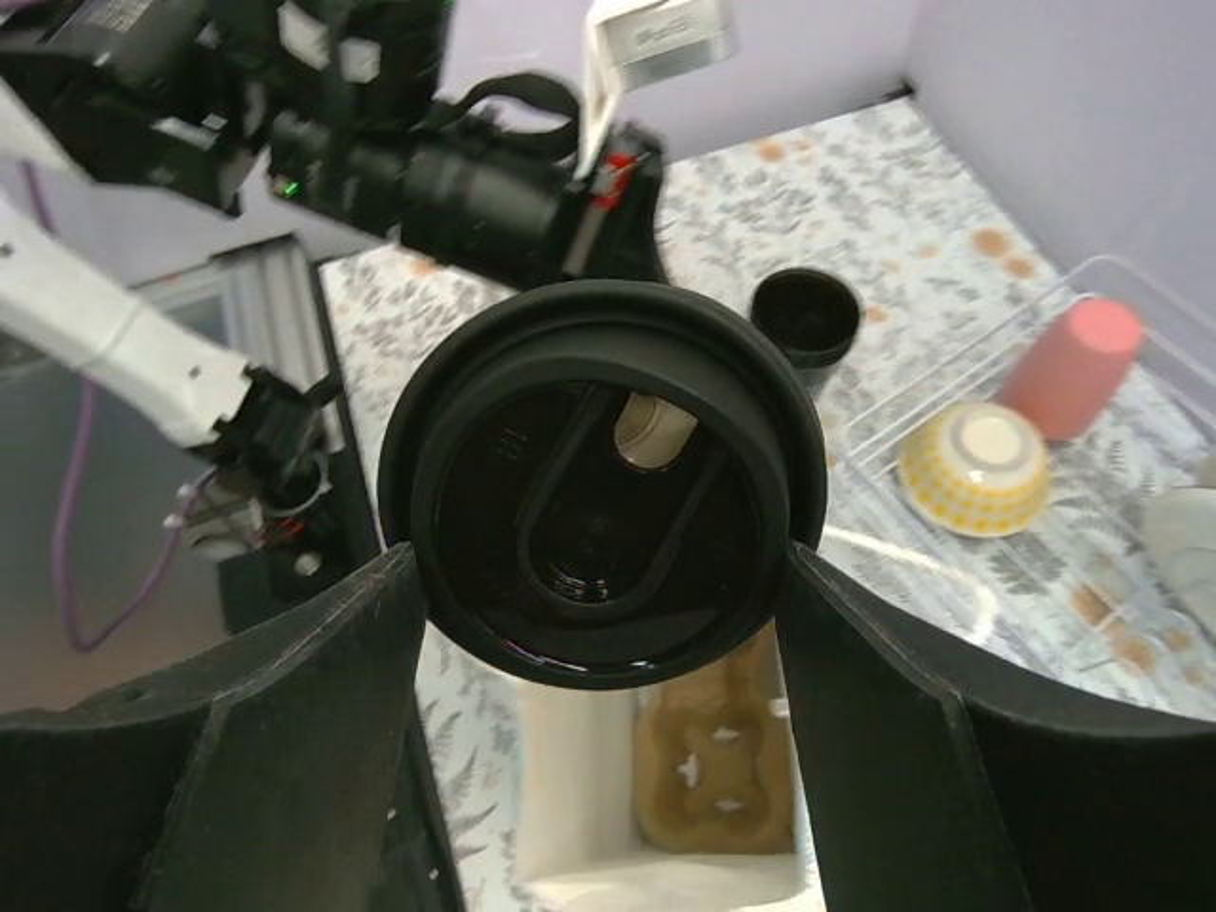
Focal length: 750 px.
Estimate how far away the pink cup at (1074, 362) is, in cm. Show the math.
Physical size ≈ 6.8 cm
Edges: (1041, 336), (1113, 393)
Apparent size = sqrt((1113 - 1041)^2 + (393 - 336)^2) = 92 px
Distance from the camera = focal length * physical size / apparent size = 750 * 6.8 / 92 = 55.4 cm
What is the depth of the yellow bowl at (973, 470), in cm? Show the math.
Physical size ≈ 10.5 cm
Edges: (973, 403), (973, 536)
Apparent size = 536 - 403 = 133 px
Distance from the camera = focal length * physical size / apparent size = 750 * 10.5 / 133 = 59.2 cm
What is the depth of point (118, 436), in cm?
70.3
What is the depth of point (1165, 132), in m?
0.615
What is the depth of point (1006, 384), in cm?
63.3
